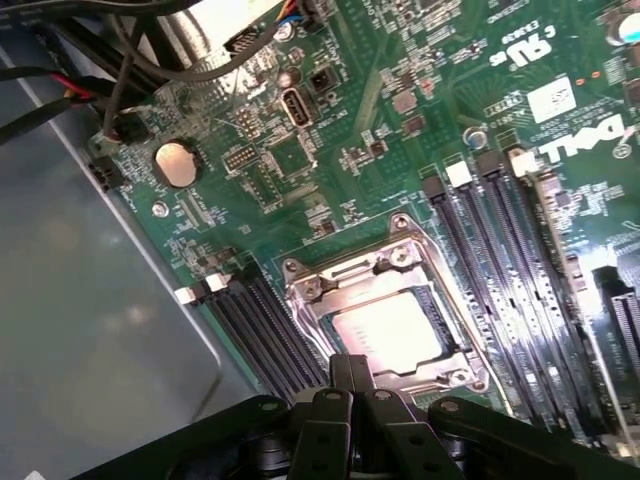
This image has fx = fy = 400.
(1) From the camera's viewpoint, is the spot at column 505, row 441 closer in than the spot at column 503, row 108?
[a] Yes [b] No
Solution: a
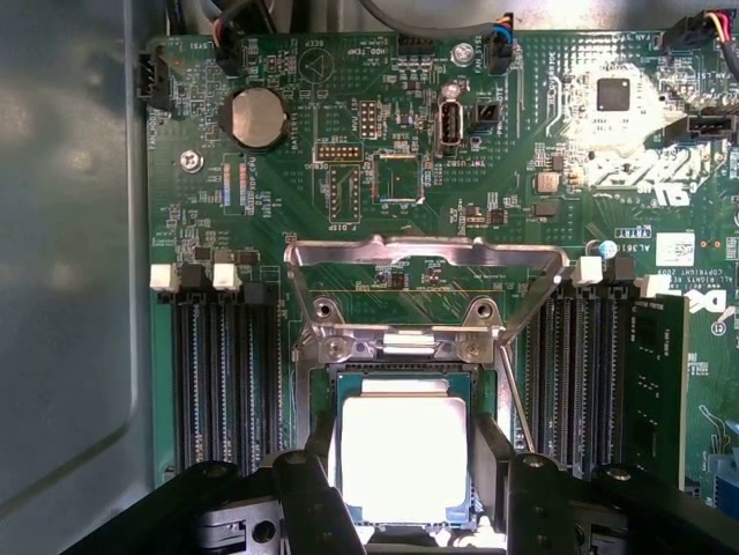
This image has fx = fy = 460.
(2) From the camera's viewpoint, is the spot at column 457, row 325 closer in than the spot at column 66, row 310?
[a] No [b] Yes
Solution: a
